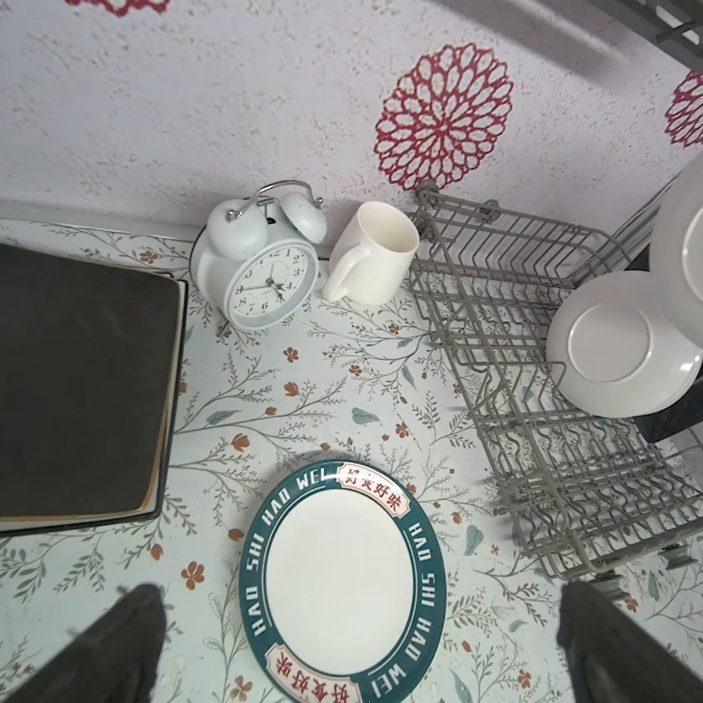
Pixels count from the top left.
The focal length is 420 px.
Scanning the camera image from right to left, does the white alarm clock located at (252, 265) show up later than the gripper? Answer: yes
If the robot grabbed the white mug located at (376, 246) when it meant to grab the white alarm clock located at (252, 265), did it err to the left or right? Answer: right
